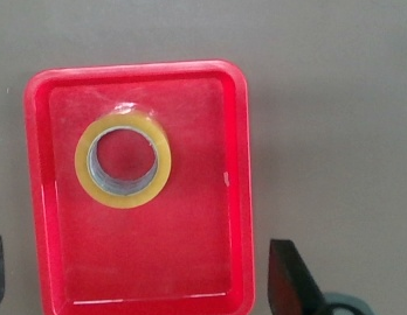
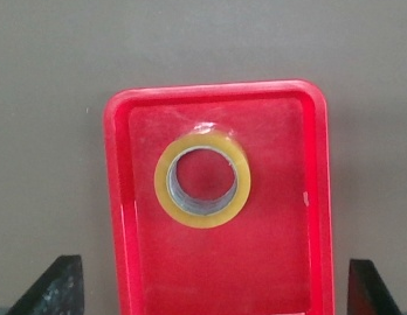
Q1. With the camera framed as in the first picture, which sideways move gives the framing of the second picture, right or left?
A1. left

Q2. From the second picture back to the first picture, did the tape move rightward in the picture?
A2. no

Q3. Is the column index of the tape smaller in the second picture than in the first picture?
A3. no

